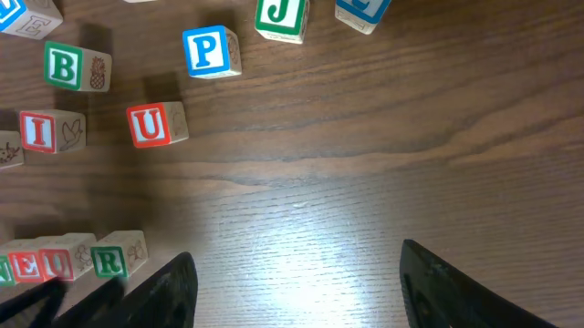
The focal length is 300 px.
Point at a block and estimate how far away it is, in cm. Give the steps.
Pixel: (210, 42)
Opposite edges: (186, 56), (238, 48)
Apparent span = √((238 - 186)² + (56 - 48)²) = 53 px
Physical span ≈ 3.6 cm
Depth = focal length × physical span / apparent span = 300 × 3.6 / 53 = 20.4 cm
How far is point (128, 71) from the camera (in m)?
0.239
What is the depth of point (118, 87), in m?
0.242
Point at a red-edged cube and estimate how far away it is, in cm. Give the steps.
Pixel: (157, 119)
Opposite edges: (129, 128), (185, 120)
Apparent span = √((185 - 129)² + (128 - 120)²) = 57 px
Physical span ≈ 4.0 cm
Depth = focal length × physical span / apparent span = 300 × 4.0 / 57 = 21.1 cm
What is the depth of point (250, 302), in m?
0.270
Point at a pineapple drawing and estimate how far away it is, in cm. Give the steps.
Pixel: (98, 65)
Opposite edges: (98, 57), (98, 88)
Apparent span = 88 - 57 = 31 px
Physical span ≈ 2.3 cm
Depth = focal length × physical span / apparent span = 300 × 2.3 / 31 = 22.3 cm
